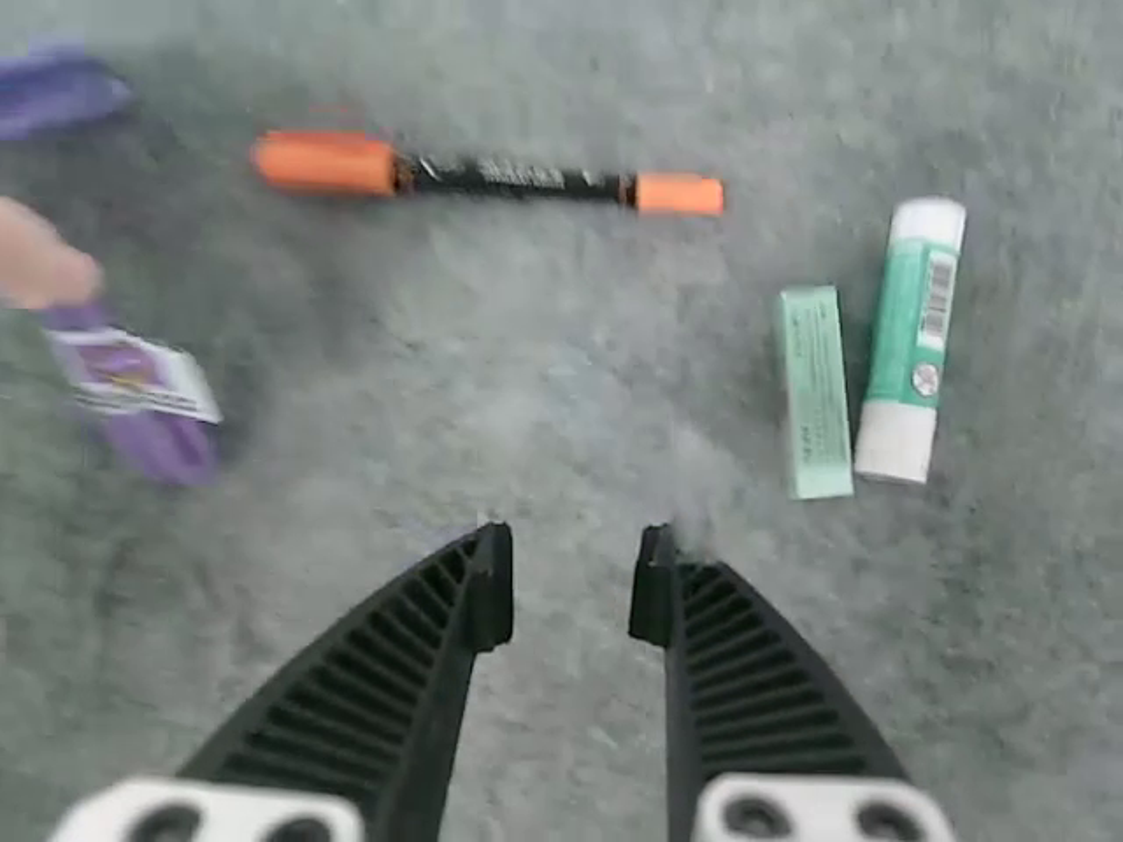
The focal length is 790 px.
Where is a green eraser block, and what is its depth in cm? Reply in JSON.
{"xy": [809, 390], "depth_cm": 23.7}
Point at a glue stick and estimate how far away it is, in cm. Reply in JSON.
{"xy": [911, 339], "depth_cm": 23.0}
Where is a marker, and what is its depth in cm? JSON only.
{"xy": [485, 174], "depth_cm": 25.5}
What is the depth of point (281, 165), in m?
0.24
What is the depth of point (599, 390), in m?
0.25
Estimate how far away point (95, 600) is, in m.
0.23
